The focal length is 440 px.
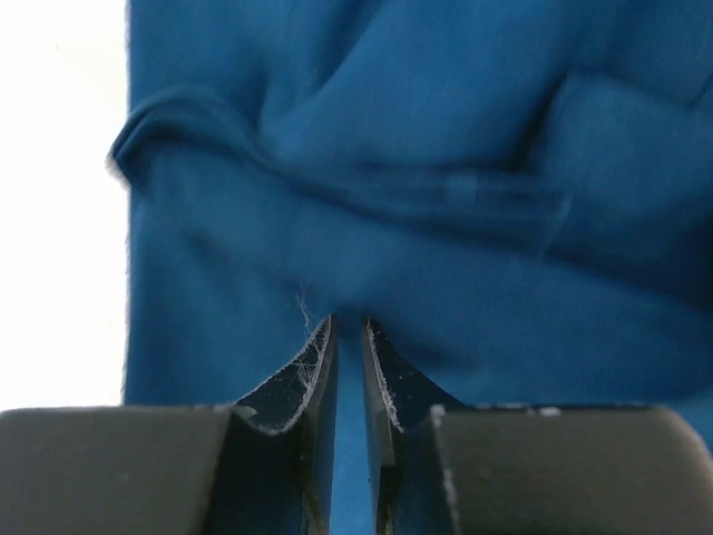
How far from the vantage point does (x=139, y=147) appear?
0.164m

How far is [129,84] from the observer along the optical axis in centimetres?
15.9

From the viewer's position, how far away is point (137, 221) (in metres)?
0.174

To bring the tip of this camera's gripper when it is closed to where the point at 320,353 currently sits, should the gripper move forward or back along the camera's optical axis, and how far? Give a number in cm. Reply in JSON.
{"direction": "back", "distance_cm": 4.1}

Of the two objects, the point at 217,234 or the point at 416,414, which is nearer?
the point at 416,414

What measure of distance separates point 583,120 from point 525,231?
3.1 centimetres

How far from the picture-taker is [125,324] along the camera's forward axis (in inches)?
7.60

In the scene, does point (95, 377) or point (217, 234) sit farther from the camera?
point (95, 377)

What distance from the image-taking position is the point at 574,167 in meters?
0.111

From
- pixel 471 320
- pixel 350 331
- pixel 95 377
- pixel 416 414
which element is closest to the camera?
pixel 416 414

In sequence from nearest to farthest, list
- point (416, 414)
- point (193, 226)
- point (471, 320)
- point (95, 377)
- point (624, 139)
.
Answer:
1. point (416, 414)
2. point (624, 139)
3. point (471, 320)
4. point (193, 226)
5. point (95, 377)

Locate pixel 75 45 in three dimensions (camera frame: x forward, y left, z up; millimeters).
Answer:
(160, 104, 83)

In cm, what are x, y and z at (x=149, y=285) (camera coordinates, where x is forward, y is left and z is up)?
(17.9, 8.4, -0.7)

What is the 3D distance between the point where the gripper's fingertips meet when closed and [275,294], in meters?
0.035

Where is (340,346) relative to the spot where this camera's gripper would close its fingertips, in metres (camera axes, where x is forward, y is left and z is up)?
(0.005, 0.003, -0.007)

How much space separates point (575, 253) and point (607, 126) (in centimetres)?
3.5

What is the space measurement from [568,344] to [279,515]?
0.332 feet

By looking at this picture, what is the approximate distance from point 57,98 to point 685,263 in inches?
8.85

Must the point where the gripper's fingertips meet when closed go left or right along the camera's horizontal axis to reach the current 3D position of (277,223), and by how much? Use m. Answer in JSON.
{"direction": "left", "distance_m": 0.025}

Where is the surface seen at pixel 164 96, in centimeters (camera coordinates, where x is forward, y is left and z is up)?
(15.7, 6.9, 6.2)

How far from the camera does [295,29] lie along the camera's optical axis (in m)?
0.127

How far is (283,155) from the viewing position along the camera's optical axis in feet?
0.459

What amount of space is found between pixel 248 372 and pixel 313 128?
0.104m

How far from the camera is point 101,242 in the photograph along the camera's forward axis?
0.601ft

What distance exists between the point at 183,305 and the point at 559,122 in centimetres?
15.4

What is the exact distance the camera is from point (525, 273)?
126 millimetres
